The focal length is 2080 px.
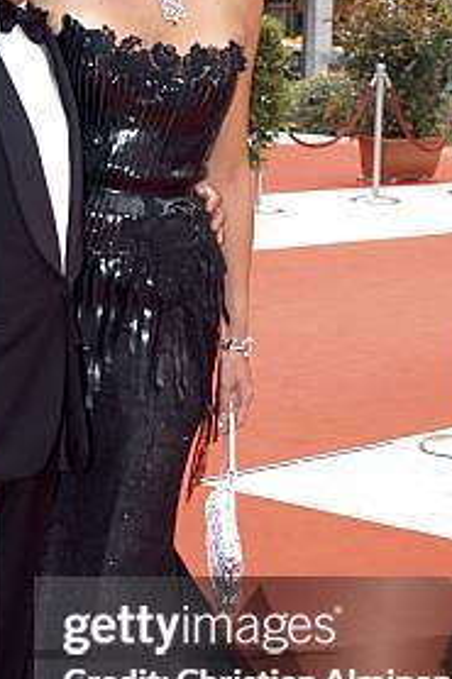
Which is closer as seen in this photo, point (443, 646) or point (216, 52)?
point (216, 52)

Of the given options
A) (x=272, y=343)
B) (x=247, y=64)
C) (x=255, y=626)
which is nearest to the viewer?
(x=247, y=64)

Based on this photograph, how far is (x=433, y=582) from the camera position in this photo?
5.71 meters

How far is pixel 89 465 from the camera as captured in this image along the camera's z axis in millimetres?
3489

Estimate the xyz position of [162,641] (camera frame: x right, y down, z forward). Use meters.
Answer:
(-0.11, 0.52, 3.60)

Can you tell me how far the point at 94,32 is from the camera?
11.4 feet

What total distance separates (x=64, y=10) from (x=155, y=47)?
0.17m

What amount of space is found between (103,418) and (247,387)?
1.32ft

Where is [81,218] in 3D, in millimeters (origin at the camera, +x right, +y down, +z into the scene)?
(-237, -199, 3417)

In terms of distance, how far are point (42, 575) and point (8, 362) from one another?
57cm

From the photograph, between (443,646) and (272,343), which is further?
(272,343)

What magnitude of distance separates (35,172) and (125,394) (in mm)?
527

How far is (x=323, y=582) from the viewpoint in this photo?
18.6ft

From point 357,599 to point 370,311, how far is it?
5.27m

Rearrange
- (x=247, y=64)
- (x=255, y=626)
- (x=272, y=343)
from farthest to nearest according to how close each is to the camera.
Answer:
(x=272, y=343), (x=255, y=626), (x=247, y=64)

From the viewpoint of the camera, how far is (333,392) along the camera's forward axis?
27.8 feet

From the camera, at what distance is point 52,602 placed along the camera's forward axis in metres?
3.54

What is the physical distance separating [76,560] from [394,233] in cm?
1075

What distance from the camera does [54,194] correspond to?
10.5 ft

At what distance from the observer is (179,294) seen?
352 centimetres

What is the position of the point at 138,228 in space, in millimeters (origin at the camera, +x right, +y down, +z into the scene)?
(-148, -187, 3508)

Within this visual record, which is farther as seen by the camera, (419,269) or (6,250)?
(419,269)

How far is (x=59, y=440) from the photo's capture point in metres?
3.31
